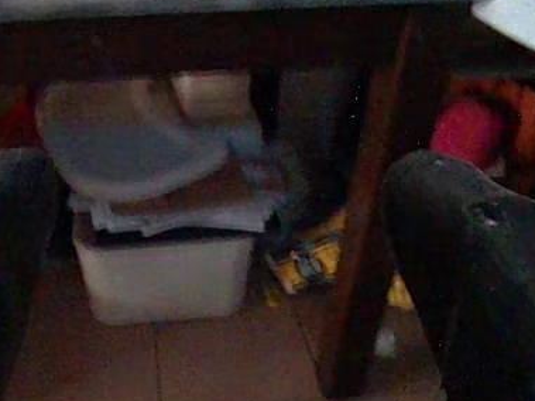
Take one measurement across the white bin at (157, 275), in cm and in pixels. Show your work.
True size ≈ 28.5 cm
Endpoints: (82, 267), (245, 286)
Apparent size = sqrt((245 - 82)^2 + (286 - 267)^2) = 164 px
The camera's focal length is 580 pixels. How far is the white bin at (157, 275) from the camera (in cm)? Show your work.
Distance = focal length * true size / apparent size = 580 * 28.5 / 164 = 100.8 cm
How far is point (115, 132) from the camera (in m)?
1.01
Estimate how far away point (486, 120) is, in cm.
95.8
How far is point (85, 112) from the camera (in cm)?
104.9
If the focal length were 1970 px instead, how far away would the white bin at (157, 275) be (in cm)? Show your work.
Distance = focal length * true size / apparent size = 1970 * 28.5 / 164 = 342.3 cm
